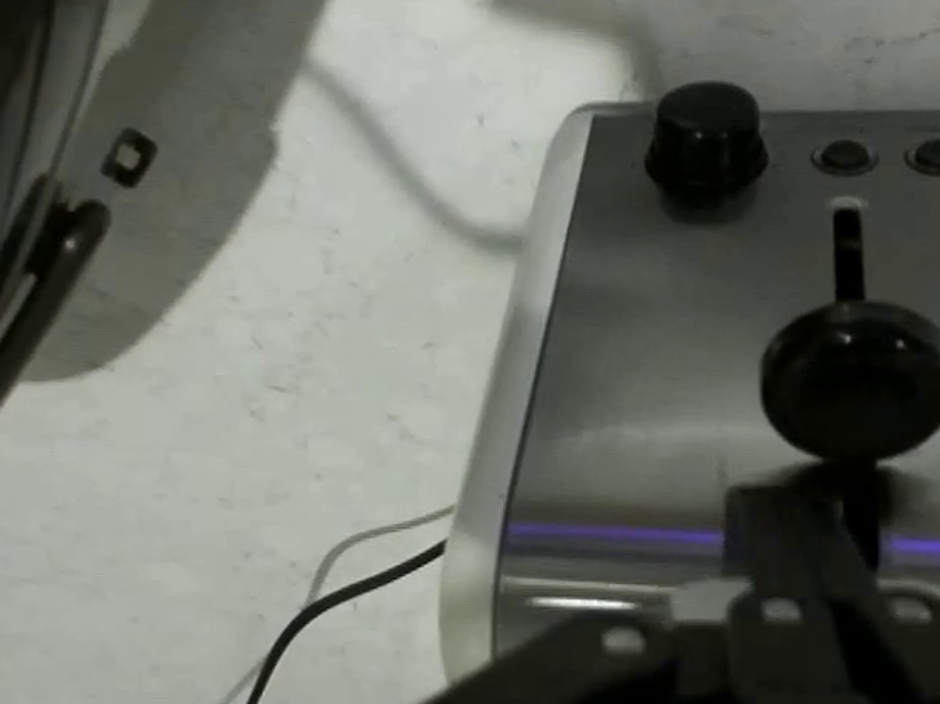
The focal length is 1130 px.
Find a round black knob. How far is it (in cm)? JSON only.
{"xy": [706, 149], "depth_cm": 26.1}
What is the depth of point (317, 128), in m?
0.345
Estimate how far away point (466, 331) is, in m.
0.400
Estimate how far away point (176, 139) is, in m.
0.355
